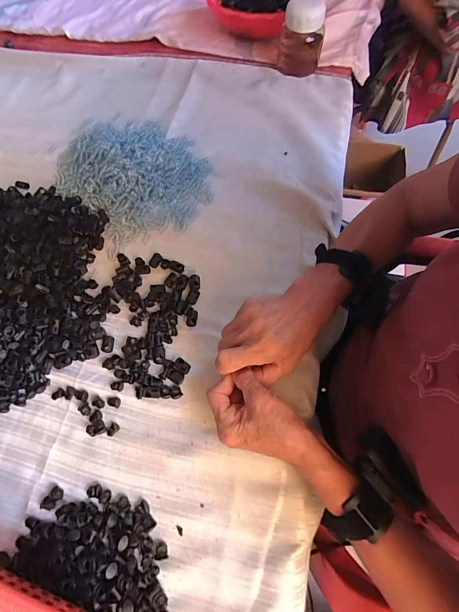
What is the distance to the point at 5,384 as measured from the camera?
1.271 ft

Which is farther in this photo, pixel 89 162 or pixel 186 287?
pixel 89 162

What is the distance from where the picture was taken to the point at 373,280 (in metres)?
0.417

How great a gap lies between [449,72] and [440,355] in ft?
2.654

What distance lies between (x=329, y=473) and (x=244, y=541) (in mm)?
114

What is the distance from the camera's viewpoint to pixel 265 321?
34.2cm

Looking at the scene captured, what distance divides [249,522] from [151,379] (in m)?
0.175

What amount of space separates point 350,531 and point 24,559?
311 mm

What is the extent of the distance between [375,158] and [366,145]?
4.6cm

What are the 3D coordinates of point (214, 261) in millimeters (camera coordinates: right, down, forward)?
(-21, -62, 450)

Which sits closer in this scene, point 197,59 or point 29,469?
point 29,469

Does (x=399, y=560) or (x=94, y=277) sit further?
(x=94, y=277)

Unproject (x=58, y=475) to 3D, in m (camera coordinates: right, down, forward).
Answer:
(-0.186, 0.181, 0.370)

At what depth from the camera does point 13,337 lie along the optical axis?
0.393 m

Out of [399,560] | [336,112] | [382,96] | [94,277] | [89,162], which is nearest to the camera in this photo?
[399,560]

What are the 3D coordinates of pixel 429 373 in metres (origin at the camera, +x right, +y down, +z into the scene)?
(0.160, 0.053, 0.281)

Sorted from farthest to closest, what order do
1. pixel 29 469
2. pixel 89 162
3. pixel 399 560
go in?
pixel 89 162
pixel 29 469
pixel 399 560

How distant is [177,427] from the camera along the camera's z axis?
1.252ft

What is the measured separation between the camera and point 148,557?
0.337 metres

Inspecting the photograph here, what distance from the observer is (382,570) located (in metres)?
0.298

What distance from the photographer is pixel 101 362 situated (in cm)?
41.0

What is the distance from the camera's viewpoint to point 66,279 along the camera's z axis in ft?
1.433

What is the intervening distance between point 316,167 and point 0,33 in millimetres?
717
